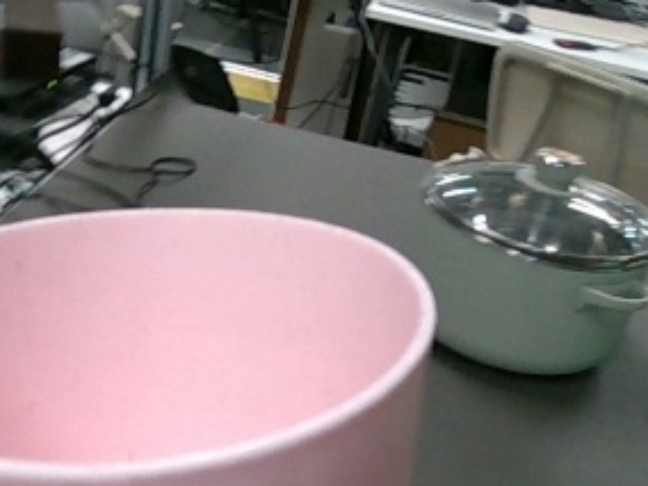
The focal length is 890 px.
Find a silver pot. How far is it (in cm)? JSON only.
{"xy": [535, 252], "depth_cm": 79.8}
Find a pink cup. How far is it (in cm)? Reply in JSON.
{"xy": [124, 430], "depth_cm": 13.9}
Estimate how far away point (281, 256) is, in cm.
12.8
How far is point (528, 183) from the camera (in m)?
0.877
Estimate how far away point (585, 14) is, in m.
2.555
